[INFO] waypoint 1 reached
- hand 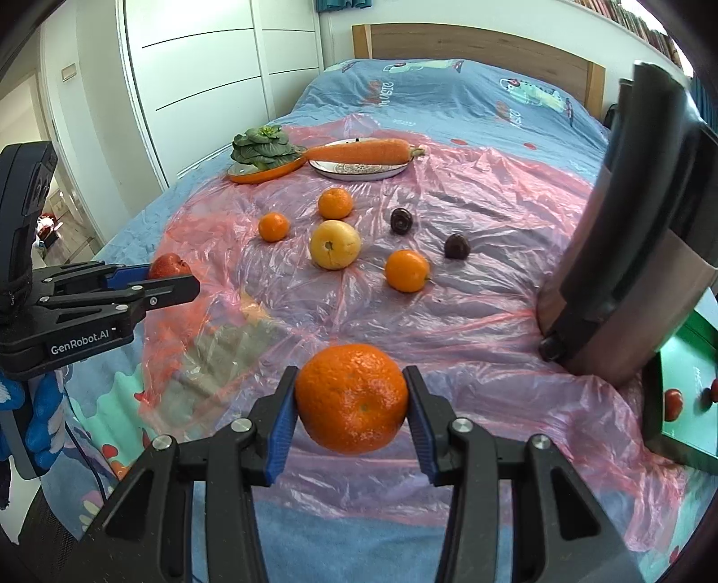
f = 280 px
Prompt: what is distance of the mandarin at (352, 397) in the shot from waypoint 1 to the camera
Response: 9 centimeters from the camera.

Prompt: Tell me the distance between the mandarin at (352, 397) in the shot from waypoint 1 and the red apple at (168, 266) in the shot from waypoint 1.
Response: About 15 centimeters, straight-line.

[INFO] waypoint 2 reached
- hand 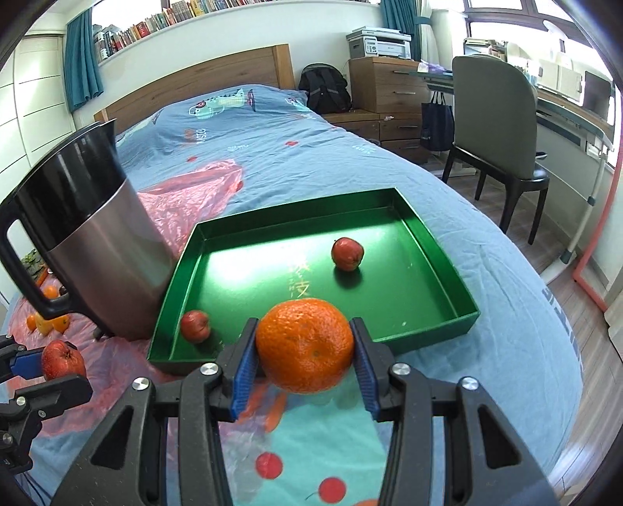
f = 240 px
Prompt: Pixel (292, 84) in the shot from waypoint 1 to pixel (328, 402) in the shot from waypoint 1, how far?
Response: Roughly 177 centimeters in a straight line.

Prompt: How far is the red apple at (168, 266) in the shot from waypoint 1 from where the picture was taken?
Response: The camera is 16 centimeters from the red apple at (168, 266) in the shot from waypoint 1.

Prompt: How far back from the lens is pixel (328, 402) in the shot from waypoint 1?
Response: Maybe 9 centimeters.

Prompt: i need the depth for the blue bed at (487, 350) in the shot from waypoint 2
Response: The blue bed at (487, 350) in the shot from waypoint 2 sits about 15 centimeters away.

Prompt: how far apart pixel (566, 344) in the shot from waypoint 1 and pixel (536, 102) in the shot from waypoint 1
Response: Close to 120 centimeters.

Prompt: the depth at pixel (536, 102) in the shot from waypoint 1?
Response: The camera is 73 centimeters from pixel (536, 102) in the shot from waypoint 1.

